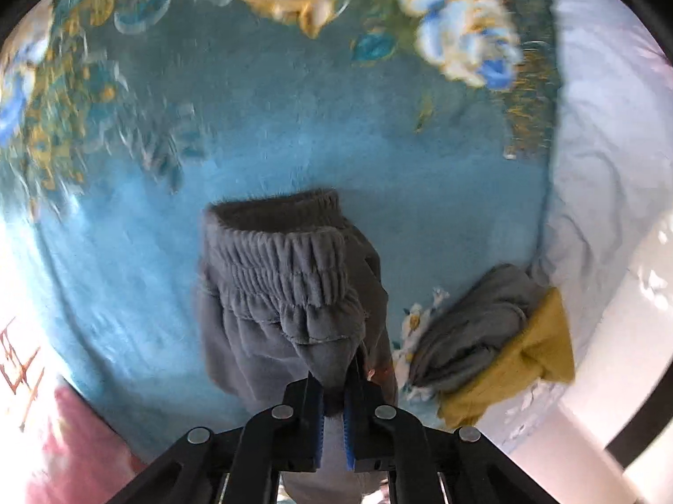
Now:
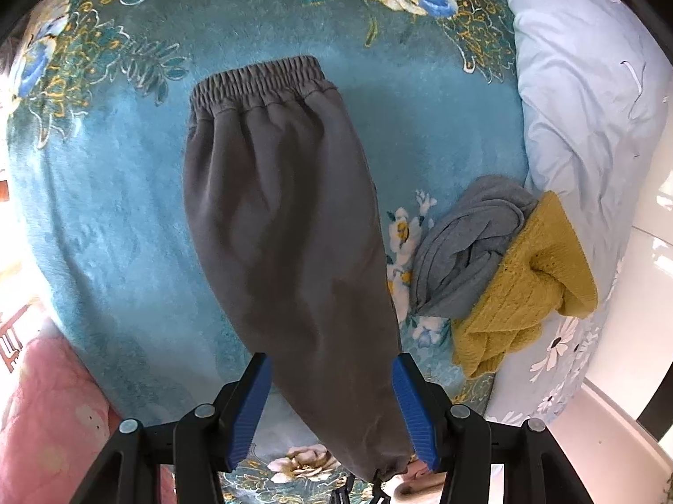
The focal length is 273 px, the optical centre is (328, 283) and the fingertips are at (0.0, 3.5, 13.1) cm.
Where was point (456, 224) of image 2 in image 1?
[464, 326]
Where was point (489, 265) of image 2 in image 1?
[485, 360]
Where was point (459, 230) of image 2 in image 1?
[466, 331]
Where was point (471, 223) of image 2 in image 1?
[477, 326]
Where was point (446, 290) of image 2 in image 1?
[444, 371]
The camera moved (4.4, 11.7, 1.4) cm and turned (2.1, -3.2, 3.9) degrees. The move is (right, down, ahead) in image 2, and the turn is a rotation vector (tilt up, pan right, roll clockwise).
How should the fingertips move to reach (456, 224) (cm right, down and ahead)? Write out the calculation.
In image 1: (464, 326)
Lens distortion: too large to triangulate
Estimated depth ≈ 30.5 cm
Right of the camera ≈ 15.8 cm
Down from the camera ≈ -7.3 cm
From the fingertips = (right, down, depth) - fingertips = (15.8, -7.3, 30.5) - (0.0, 3.5, 13.1) = (15.8, -10.8, 17.4) cm
Between the fingers? no
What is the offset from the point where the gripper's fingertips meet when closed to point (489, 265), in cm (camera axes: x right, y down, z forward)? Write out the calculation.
In image 1: (485, 360)
Lens distortion: too large to triangulate
Estimated depth ≈ 28.9 cm
Right of the camera ≈ 19.5 cm
Down from the camera ≈ -2.2 cm
From the fingertips = (right, down, depth) - fingertips = (19.5, -2.2, 28.9) - (0.0, 3.5, 13.1) = (19.5, -5.7, 15.8) cm
Between the fingers? no
